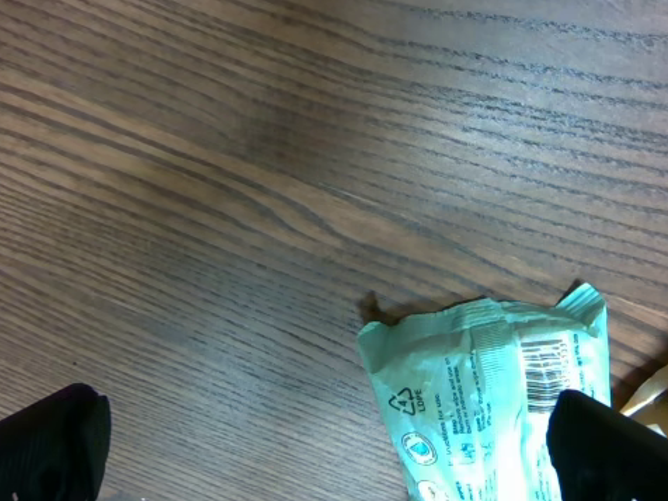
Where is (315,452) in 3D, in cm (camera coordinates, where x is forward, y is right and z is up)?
(18.7, -0.8, -8.3)

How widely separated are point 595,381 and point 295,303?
0.103 m

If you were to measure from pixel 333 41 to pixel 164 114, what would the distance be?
62 mm

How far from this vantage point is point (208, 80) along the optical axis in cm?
15.0

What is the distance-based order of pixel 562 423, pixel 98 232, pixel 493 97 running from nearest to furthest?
pixel 562 423, pixel 493 97, pixel 98 232

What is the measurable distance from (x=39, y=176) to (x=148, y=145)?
4.5 cm

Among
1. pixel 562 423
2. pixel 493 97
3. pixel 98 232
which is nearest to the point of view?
pixel 562 423

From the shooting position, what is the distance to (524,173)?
0.149 m

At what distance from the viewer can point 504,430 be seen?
148mm

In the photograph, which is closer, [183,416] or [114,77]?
[114,77]

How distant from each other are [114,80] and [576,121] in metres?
0.152

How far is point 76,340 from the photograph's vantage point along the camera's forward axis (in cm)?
18.3

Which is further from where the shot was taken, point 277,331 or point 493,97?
point 277,331

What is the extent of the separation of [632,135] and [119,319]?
7.55 inches

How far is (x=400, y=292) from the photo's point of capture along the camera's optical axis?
0.539 feet

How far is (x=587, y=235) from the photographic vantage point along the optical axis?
153 millimetres

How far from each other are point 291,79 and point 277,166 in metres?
0.029

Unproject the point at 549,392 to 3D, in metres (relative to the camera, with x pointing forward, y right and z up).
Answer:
(0.147, 0.069, -0.045)

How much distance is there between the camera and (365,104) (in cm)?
14.8

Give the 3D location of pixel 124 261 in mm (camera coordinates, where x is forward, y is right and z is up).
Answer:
(171, -80, -4)

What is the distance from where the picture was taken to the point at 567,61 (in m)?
0.139

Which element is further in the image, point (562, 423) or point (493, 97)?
point (493, 97)

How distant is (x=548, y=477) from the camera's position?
15.0cm
